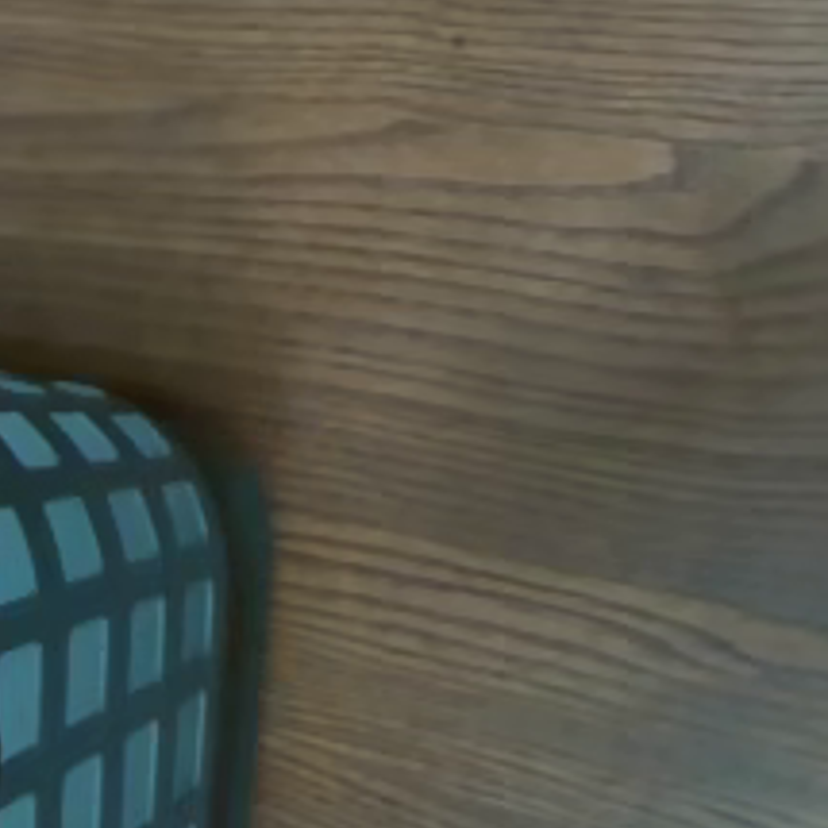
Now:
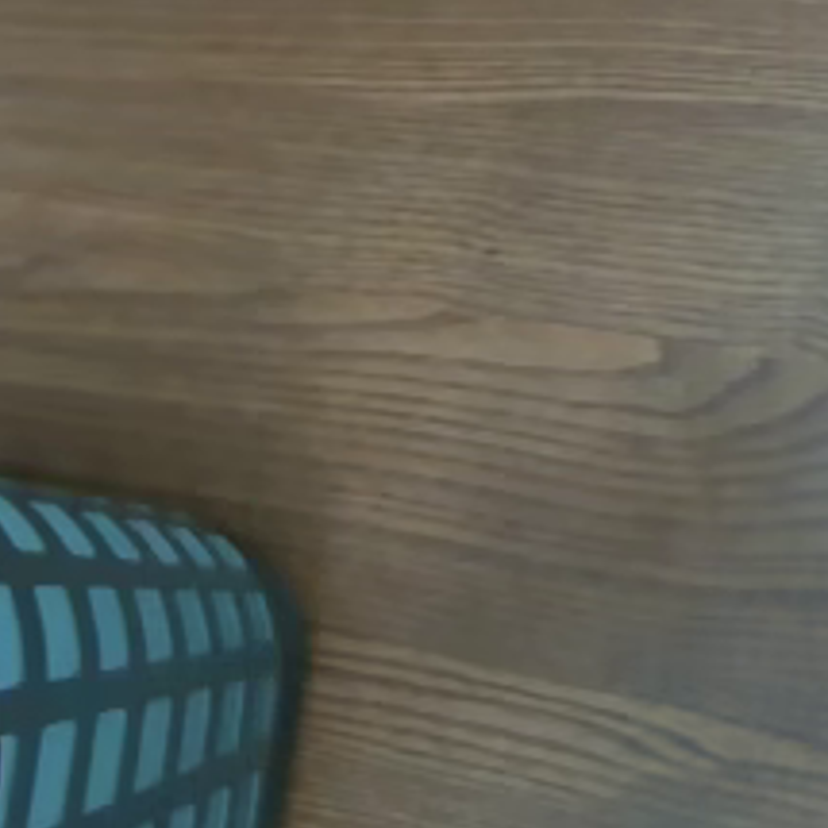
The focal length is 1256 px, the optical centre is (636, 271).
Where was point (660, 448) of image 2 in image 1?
[678, 284]
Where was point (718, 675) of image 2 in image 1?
[758, 565]
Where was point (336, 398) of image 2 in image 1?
[284, 234]
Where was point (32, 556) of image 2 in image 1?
out of view
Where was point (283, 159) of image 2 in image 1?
out of view
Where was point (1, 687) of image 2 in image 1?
on the gripper
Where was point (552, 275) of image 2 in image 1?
[534, 66]
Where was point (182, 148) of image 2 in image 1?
out of view
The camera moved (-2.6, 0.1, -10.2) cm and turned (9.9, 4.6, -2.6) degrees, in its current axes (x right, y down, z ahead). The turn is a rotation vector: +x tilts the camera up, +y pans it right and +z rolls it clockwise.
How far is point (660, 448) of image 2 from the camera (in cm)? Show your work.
Match in image 1: (678, 284)
Lens distortion: small
Corrected for the turn = (678, 284) rotated by (-9.9, -4.6, 2.6) degrees = (571, 503)
Parallax in x = 571 − 660 = -89 px
Pixels from centre = 571 − 636 = -65 px
Depth = (focal length × move right − pixels from centre × move ahead) ÷ parallax = (1256 × (-2.6) − (-65) × (-10.2)) ÷ (-89) = (-3265.6 − 663) ÷ (-89) = -3928.6 ÷ (-89) = 44.1 cm
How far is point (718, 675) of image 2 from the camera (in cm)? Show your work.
Match in image 1: (758, 565)
Lens distortion: small
Corrected for the turn = (758, 565) rotated by (-9.9, -4.6, 2.6) degrees = (641, 808)
Parallax in y = 808 − 675 = 133 px
Pixels from centre = 808 − 271 = 537 px
Depth = (focal length × move down − pixels from centre × move ahead) ÷ parallax = (1256 × 0.1 − 537 × (-10.2)) ÷ 133 = (125.6 − (-5477.4)) ÷ 133 = 5603 ÷ 133 = 42.1 cm
